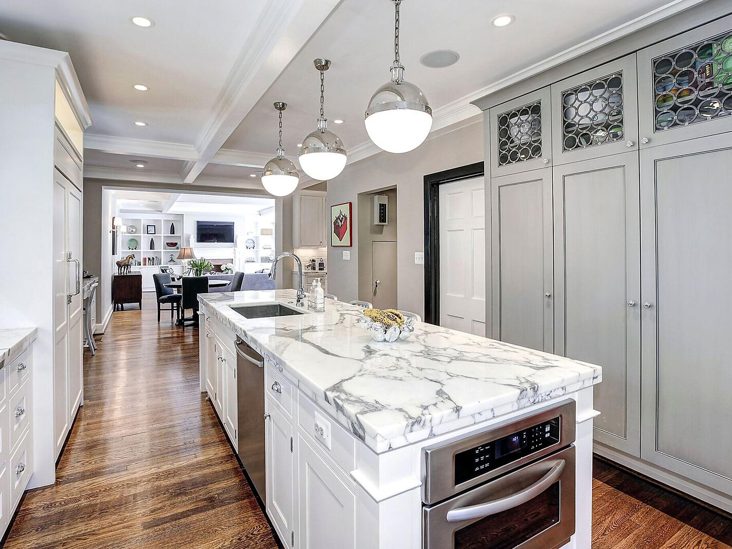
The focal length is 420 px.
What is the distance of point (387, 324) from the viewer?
1.77m

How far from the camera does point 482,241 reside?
12.0 ft

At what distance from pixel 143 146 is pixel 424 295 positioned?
359cm

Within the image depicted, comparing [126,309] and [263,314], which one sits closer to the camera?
[263,314]

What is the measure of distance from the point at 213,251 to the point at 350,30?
12.0m

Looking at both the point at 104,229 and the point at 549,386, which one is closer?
the point at 549,386

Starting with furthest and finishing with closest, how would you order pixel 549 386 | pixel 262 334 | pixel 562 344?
pixel 562 344
pixel 262 334
pixel 549 386

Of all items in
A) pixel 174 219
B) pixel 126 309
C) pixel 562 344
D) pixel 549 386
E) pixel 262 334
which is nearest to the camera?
pixel 549 386

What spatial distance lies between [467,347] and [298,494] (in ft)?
2.76

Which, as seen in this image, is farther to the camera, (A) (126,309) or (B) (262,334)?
(A) (126,309)

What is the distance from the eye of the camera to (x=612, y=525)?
192 cm

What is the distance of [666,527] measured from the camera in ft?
6.21

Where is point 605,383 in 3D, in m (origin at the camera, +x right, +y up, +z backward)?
(1.37, -0.62, -2.37)

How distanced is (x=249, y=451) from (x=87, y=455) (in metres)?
1.24

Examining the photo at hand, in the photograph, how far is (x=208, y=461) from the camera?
253 centimetres

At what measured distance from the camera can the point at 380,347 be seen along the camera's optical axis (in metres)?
1.71

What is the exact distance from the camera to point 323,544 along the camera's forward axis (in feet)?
4.19

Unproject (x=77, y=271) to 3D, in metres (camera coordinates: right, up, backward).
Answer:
(-2.01, 0.02, -2.90)

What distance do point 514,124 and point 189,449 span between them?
3.07 m

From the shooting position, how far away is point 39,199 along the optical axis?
7.03 ft

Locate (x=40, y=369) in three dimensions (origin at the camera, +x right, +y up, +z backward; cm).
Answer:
(-174, -51, -221)

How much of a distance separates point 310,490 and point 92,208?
680cm

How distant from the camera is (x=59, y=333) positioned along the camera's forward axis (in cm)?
243
